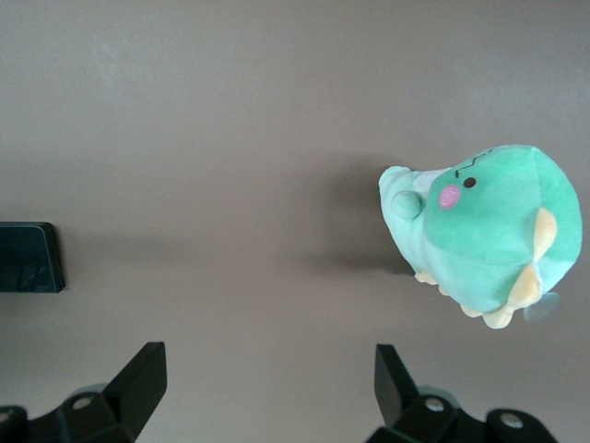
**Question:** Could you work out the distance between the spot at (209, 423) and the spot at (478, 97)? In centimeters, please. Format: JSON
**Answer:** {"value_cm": 52.8}

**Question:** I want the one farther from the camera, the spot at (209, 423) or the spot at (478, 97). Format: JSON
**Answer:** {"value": "spot at (209, 423)"}

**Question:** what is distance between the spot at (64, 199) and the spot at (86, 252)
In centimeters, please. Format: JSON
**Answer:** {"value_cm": 6.5}

